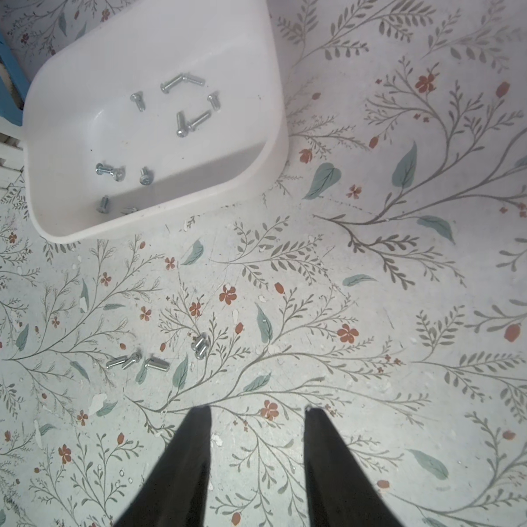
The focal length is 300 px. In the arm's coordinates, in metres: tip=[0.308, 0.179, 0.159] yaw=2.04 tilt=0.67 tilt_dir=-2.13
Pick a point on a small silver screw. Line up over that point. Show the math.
Small silver screw: at (204, 116)
Spot straight below the gripper: (328, 344)
Offset right in the image ~ -0.109 m
Offset up in the image ~ 0.191 m
Image right, in the arm's axes = (cos(yaw), sin(yaw)) = (cos(2.04), sin(2.04)) = (-0.452, 0.892)
Image up, in the arm's axes = (-sin(yaw), cos(yaw)) = (-0.892, -0.452)
Move = offset right * image right + offset up * image up = -0.109 * (-0.452, 0.892) + 0.191 * (-0.892, -0.452) = (-0.121, -0.184) m
Target = tip + move = (0.308, 0.179) + (-0.121, -0.184) = (0.187, -0.005) m
Distance to move = sqrt((-0.121)**2 + (-0.184)**2) = 0.220 m
Already lined up (within 0.02 m)? 0.220 >= 0.02, so no
